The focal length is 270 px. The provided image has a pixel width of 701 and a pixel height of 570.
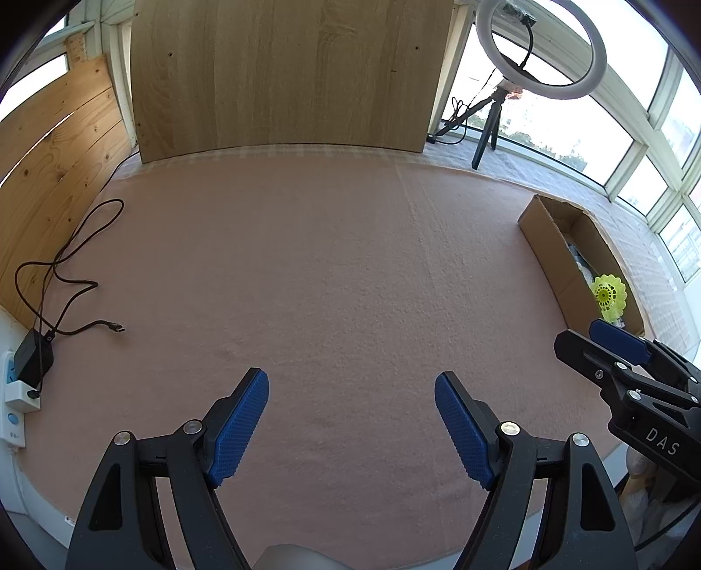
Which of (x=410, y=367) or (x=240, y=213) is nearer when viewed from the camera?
(x=410, y=367)

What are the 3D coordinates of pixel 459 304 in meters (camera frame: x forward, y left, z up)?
(0.277, -0.117, -0.007)

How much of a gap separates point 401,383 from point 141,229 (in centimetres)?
37.2

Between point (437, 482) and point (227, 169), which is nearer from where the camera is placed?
point (437, 482)

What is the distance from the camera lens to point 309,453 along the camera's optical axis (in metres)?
0.185

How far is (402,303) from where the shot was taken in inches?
10.57

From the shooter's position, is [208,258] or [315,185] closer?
[208,258]

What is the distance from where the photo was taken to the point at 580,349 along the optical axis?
0.357ft

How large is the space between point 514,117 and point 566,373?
0.668 m

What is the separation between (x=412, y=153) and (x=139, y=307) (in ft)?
1.631

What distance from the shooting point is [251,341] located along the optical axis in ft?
0.744

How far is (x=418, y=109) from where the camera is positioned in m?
0.383

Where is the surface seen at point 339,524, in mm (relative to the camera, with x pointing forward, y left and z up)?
(156, 10, -175)

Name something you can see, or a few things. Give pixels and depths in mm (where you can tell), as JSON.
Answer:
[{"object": "black cable", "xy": [66, 281]}, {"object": "box", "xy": [548, 254], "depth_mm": 316}]

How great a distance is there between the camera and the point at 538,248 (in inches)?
13.21

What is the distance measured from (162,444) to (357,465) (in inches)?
6.44

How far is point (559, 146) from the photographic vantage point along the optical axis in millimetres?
565

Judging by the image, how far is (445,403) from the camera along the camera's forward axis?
101 millimetres
